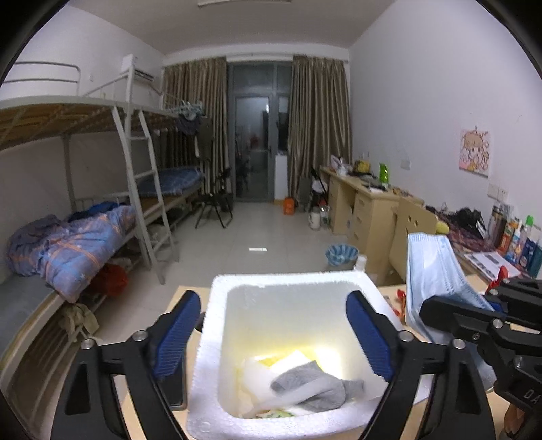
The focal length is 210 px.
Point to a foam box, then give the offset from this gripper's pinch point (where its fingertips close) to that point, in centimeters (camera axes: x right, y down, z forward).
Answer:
(216, 304), offset (-5.1, 3.0, 5.2)

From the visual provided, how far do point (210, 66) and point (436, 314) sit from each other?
158.72 inches

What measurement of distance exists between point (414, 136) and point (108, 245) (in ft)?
8.45

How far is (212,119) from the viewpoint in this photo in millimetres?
2985

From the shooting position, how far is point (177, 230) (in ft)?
8.38

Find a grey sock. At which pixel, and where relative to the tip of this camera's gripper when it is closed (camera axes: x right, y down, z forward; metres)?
(330, 395), offset (0.064, 0.143, 0.045)

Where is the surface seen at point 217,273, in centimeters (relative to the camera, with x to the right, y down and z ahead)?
(-48.1, 33.6, 175.5)

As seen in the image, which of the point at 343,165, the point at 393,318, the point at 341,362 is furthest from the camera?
the point at 343,165

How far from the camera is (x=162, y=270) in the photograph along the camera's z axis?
172.5cm

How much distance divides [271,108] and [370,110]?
167.9 centimetres

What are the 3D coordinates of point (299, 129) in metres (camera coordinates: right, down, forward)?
(0.450, -1.734, 3.095)

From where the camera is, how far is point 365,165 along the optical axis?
8.217ft

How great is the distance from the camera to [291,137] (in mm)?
3167

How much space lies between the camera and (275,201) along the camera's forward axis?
12.195ft

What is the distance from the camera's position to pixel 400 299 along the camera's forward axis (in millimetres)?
383

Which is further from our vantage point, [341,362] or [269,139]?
[269,139]

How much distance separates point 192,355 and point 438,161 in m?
1.92

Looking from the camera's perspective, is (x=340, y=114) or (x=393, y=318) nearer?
(x=393, y=318)

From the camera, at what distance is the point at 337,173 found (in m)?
2.43
